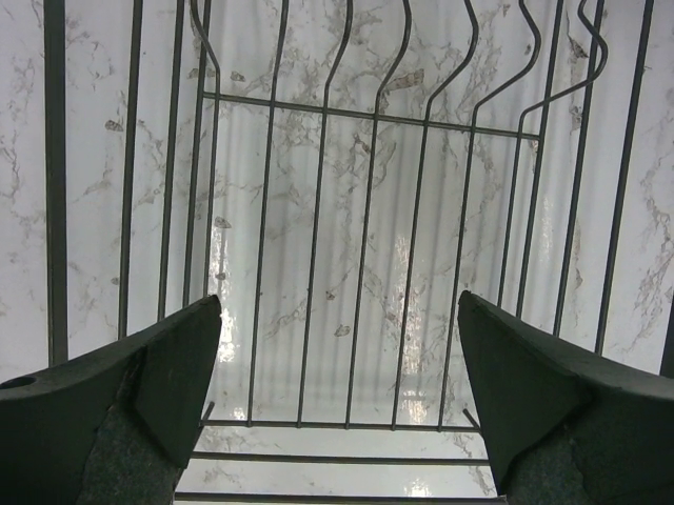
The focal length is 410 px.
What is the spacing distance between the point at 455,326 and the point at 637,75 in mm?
215

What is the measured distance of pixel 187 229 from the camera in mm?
256

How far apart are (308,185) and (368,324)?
0.100 meters

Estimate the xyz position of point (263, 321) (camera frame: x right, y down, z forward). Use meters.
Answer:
(-0.051, 0.044, 0.268)

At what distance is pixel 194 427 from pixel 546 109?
0.281m

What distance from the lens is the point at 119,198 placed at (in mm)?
249

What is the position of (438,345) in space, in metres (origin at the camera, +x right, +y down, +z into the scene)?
(0.066, 0.063, 0.284)

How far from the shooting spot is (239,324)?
0.873ft

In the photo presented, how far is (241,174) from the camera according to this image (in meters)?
0.257

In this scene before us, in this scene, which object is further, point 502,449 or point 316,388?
point 316,388

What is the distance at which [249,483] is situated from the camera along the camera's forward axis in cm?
27.8

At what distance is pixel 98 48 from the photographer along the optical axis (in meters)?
0.240

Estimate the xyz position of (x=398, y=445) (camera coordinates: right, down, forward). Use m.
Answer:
(0.039, 0.134, 0.288)

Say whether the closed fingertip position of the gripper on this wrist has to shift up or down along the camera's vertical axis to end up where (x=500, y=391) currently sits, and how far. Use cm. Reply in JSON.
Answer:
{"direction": "down", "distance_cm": 1.8}

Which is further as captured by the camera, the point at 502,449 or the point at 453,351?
the point at 453,351

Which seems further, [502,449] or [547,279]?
[547,279]

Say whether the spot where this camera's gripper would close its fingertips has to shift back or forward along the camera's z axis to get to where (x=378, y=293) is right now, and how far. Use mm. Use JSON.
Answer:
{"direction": "forward", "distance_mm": 126}

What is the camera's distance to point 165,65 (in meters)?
0.245

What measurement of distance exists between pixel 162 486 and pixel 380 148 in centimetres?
21.8

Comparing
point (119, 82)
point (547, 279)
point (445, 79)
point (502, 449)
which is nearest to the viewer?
point (502, 449)

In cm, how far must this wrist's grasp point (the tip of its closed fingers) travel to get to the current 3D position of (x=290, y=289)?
12.3

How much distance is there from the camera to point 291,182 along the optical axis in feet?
0.857

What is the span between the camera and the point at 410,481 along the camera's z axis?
292 mm

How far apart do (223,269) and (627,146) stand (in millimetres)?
289

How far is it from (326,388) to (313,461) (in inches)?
1.99

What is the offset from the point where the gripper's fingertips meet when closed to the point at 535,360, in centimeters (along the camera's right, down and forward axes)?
(4.4, 0.4, -6.0)

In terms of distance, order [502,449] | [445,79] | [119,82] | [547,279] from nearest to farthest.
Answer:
[502,449] → [119,82] → [445,79] → [547,279]
